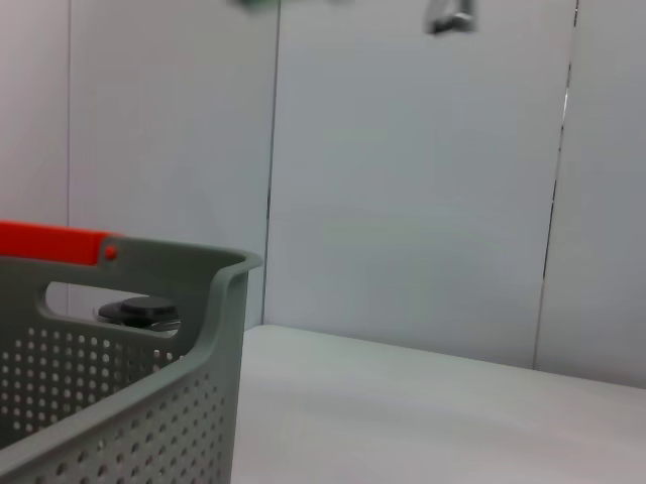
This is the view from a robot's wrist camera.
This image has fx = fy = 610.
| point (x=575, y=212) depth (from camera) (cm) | 79.0 |
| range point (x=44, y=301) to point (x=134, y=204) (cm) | 20.1 |
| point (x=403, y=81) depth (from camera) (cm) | 82.7 |
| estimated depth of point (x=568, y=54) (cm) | 77.0 |
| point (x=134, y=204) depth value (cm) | 62.2 |
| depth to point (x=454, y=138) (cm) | 81.9 |
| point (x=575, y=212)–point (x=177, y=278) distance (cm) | 58.0 |
